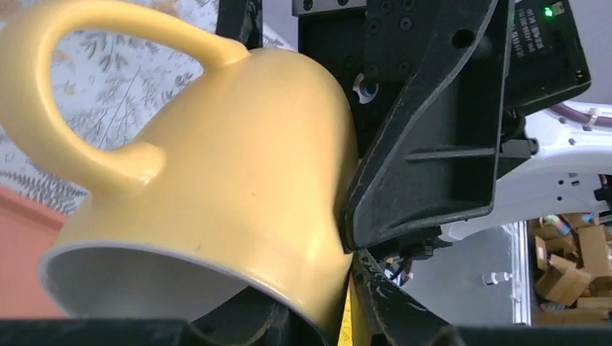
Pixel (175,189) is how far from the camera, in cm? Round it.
10
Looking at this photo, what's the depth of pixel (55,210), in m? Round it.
0.42
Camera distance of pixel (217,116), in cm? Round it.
11
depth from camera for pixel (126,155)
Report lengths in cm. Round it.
10
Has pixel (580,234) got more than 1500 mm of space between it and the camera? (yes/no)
yes
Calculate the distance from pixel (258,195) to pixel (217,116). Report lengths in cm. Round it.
3
